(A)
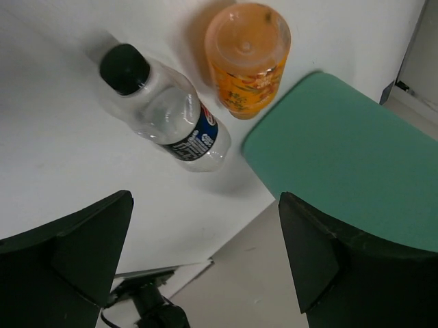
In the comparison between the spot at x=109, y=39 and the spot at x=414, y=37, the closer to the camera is the spot at x=109, y=39.
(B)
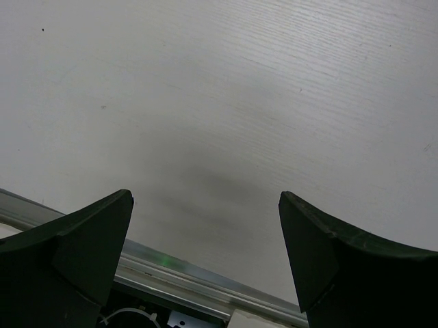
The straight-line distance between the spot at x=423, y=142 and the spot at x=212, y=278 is 252 millimeters.
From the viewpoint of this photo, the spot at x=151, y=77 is 251 millimeters away.
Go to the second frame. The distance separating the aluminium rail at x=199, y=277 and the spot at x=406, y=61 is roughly 295 millimeters.
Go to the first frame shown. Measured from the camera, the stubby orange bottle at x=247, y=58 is 195 millimeters away.
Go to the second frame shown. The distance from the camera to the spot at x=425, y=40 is 213 millimeters.
